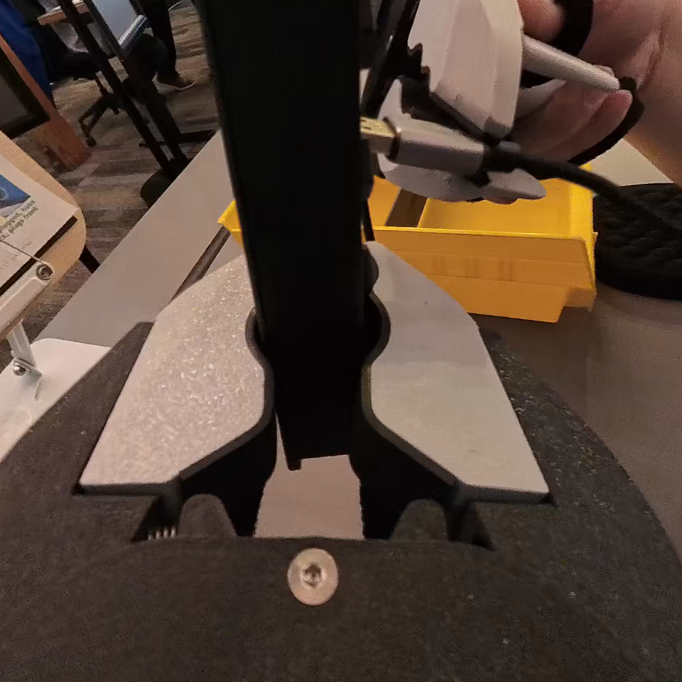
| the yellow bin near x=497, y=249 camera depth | 29cm |
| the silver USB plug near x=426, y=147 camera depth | 9cm |
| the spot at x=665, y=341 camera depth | 32cm |
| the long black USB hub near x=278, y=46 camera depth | 5cm |
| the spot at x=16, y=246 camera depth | 30cm |
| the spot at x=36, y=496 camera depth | 6cm |
